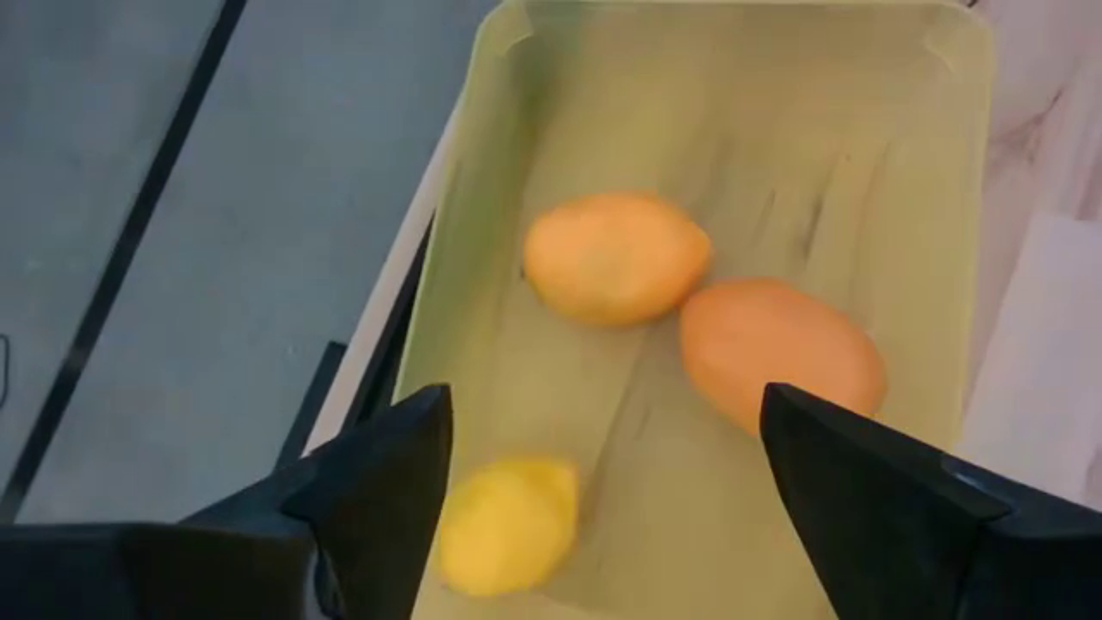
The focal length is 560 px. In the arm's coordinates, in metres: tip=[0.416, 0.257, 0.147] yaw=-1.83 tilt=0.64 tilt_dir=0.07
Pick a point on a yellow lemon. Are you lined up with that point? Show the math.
Yellow lemon: pixel (510, 508)
Spot straight below the gripper: (657, 439)
Gap right in the picture ~ -0.056 m
Gap up in the picture ~ -0.027 m
Picture right, in the arm's axes = (cos(yaw), sin(yaw)) = (cos(-1.83), sin(-1.83)) = (-0.256, -0.967)
Picture up, in the arm's axes = (-sin(yaw), cos(yaw)) = (0.967, -0.256)
Move = gap right * picture right + gap up * picture up = -0.056 * (-0.256, -0.967) + (-0.027) * (0.967, -0.256) = (-0.012, 0.061) m
Goal = tip + move = (0.416, 0.257) + (-0.012, 0.061) = (0.404, 0.318) m
Distance to move = sqrt((-0.012)**2 + 0.061**2) = 0.062 m
Lined up (within 0.02 m)? 0.062 >= 0.02, so no
